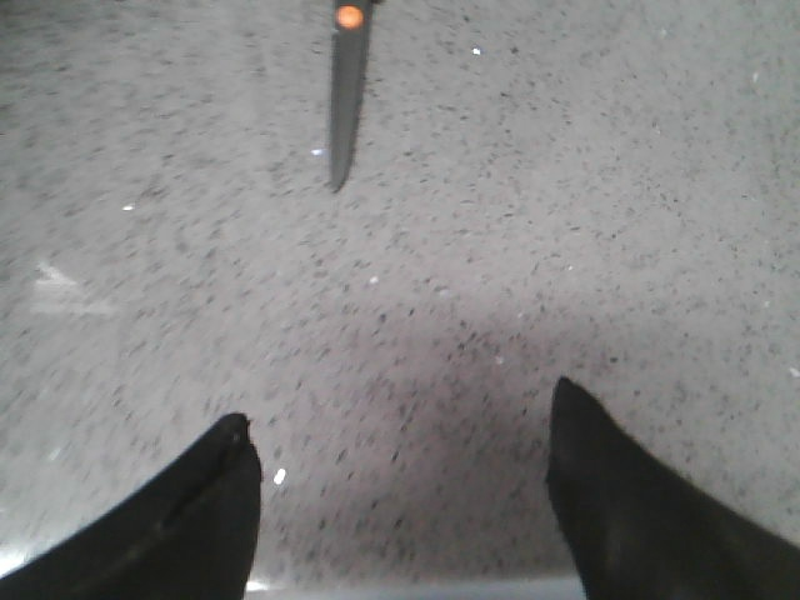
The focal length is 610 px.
<question>Q: Based on the wrist camera image, which vertical direction must the end effector shift to point directly at the scissors seen at x=351, y=65?</question>
<answer>Up.</answer>
<question>what's the side-to-side gap from the fingers to the scissors seen at x=351, y=65</question>
<answer>24 mm left.</answer>
